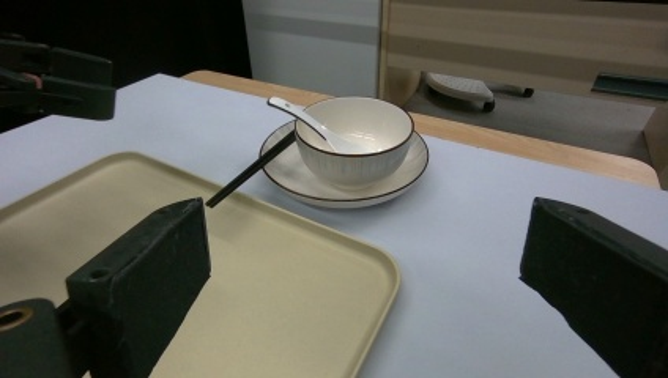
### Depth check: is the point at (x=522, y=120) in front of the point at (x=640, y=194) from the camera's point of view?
no

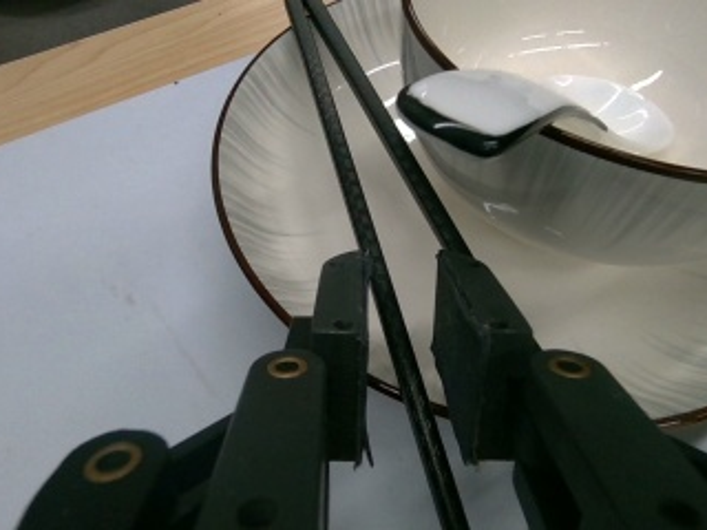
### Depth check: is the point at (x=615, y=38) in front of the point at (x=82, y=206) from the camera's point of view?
yes

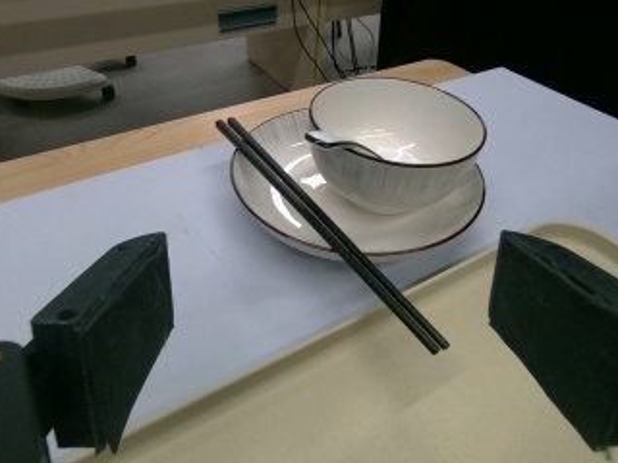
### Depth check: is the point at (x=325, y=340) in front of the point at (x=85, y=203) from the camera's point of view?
yes

